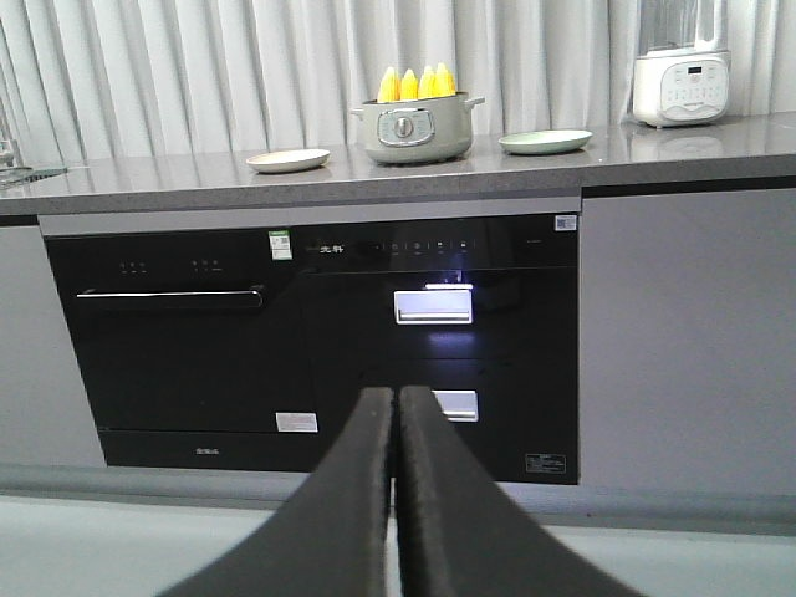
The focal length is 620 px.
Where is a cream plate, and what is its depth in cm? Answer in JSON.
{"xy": [289, 159], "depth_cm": 149.8}
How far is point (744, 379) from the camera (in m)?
1.227
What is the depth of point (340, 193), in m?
1.231
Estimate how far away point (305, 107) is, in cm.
185.5
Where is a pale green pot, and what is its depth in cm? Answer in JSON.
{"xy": [413, 131], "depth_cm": 126.1}
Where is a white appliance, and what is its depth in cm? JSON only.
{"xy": [680, 83], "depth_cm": 143.4}
